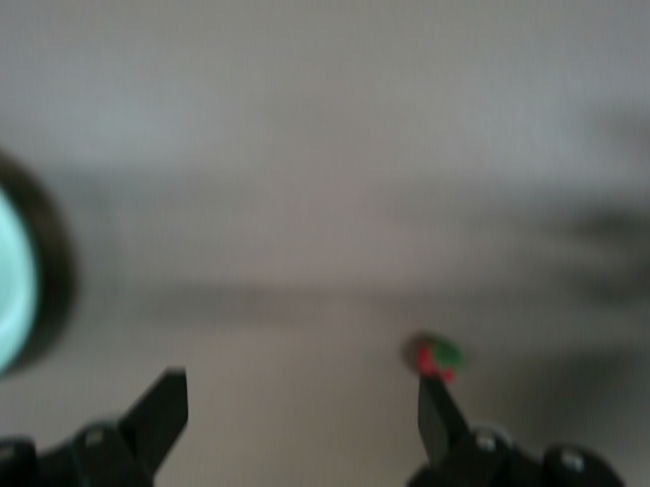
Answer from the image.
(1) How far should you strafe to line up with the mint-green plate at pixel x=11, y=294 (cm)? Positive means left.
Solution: 21.7
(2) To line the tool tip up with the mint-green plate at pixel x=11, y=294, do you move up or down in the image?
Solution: up
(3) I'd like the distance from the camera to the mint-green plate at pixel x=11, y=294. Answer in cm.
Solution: 28.0
